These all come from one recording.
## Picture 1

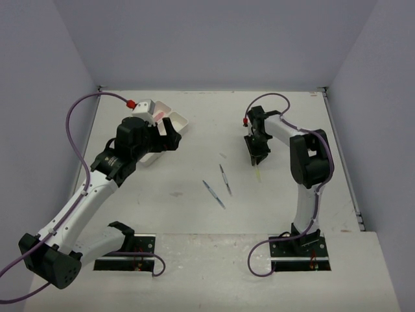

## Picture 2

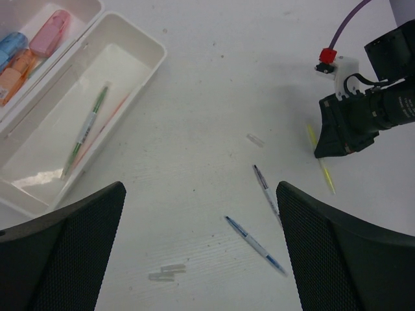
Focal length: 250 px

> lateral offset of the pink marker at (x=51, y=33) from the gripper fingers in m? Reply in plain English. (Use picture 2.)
Around 0.216 m left.
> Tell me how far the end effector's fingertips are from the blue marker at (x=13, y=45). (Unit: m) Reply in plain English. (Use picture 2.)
Something like 0.356 m.
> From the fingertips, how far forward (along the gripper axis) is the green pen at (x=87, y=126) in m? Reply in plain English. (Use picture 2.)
0.190 m or so.
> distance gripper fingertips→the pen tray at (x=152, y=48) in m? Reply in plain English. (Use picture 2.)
Around 0.297 m to the pen tray at (x=152, y=48).
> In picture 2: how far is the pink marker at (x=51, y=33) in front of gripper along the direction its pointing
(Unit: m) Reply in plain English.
Roughly 0.285 m ahead of the tips.
